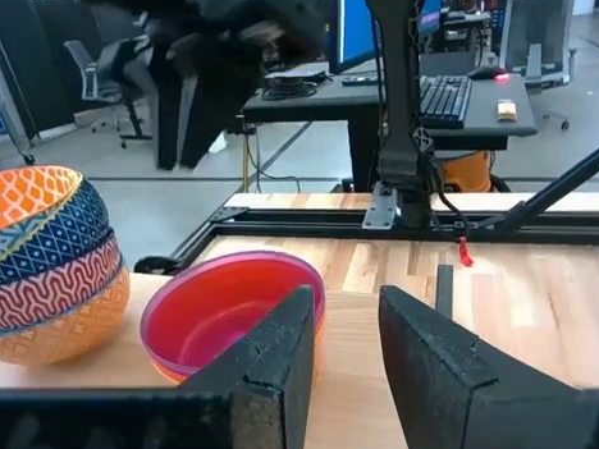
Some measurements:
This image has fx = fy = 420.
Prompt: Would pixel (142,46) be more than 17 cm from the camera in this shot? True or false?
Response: true

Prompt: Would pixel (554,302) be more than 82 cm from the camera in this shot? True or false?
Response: false

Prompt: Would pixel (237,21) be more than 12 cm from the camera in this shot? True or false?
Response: true

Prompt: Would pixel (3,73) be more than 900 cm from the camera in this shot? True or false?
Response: false

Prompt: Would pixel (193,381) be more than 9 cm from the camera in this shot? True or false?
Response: false

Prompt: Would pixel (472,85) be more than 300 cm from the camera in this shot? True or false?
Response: false

